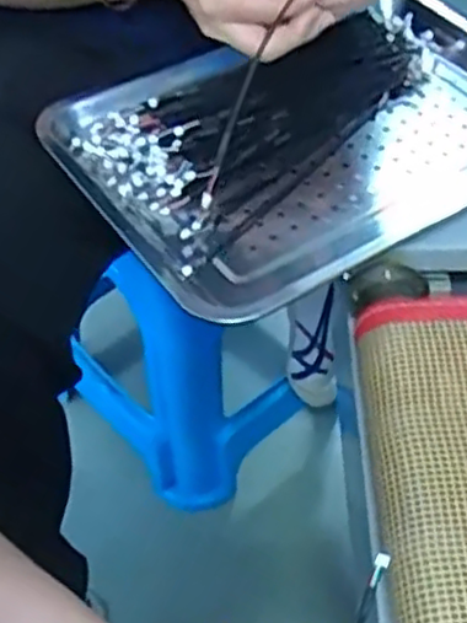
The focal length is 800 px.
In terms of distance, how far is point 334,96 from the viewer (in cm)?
72.1

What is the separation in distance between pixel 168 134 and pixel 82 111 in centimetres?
9.2

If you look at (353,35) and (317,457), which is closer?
(353,35)

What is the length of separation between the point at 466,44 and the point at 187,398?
52.9 cm

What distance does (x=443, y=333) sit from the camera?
563 mm

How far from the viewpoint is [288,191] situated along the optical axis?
25.92 inches

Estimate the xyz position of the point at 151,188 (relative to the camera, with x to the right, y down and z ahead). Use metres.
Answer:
(-0.062, -0.094, 0.657)

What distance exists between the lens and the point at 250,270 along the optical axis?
601 mm

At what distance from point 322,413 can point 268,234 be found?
59.4 centimetres

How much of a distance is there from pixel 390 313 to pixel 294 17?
0.234 meters

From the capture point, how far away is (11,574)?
1.345 feet

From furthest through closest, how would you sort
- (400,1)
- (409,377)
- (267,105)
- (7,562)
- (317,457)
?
(317,457) > (400,1) > (267,105) > (409,377) > (7,562)

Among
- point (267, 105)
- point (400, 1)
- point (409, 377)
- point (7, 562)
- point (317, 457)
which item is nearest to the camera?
point (7, 562)

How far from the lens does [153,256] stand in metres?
0.597

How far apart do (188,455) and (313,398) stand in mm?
189

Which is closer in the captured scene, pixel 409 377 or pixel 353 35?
pixel 409 377

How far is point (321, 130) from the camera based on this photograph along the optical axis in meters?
0.700

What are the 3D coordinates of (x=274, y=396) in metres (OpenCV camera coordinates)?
(0.056, 0.116, 1.093)

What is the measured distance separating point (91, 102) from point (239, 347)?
0.606 meters

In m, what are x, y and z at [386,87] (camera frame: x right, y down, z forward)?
(0.137, -0.197, 0.738)

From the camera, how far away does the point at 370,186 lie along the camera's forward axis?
0.662 meters

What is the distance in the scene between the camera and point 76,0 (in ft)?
2.398

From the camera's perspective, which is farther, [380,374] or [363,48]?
[363,48]
